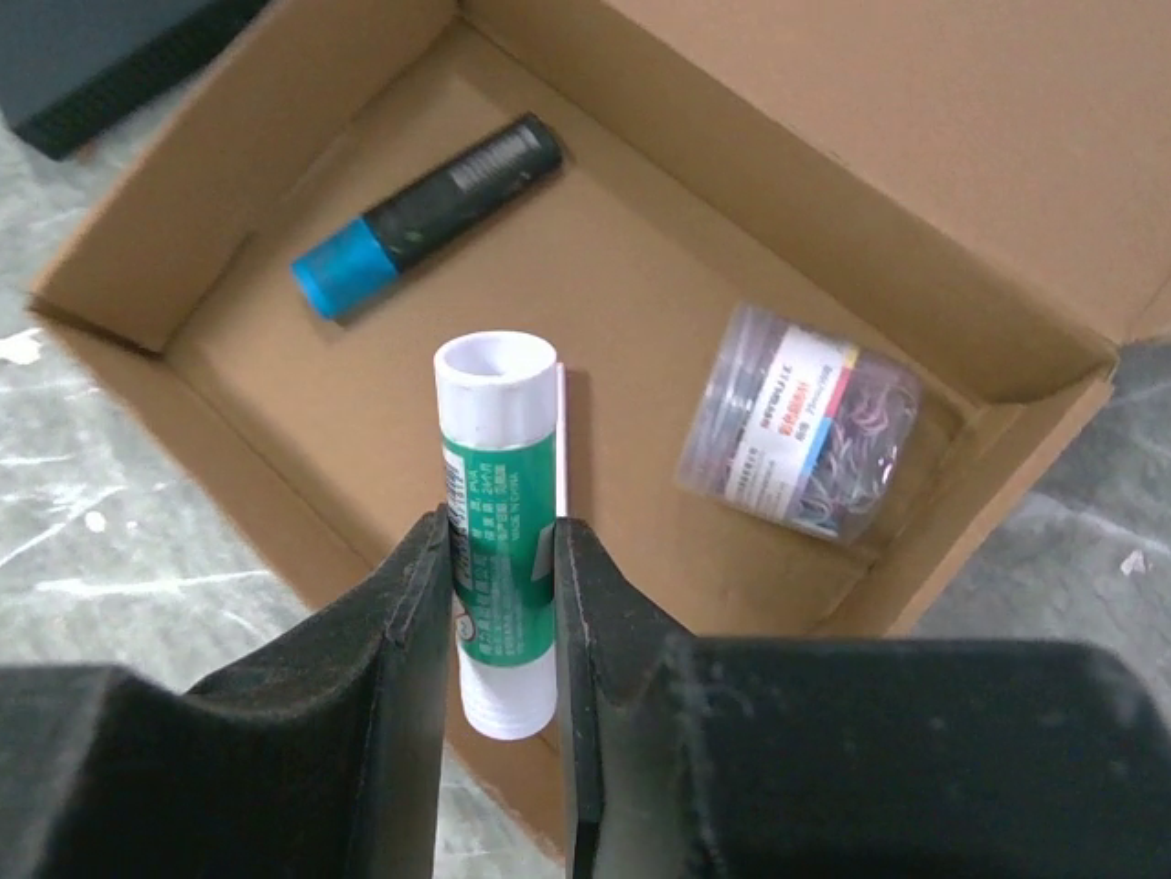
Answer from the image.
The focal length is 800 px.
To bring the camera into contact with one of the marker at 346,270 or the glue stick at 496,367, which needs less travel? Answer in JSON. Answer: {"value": "the glue stick"}
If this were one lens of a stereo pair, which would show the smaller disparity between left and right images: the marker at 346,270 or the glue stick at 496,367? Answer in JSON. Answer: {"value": "the marker"}
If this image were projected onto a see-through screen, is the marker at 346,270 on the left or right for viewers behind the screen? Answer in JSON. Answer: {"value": "right"}
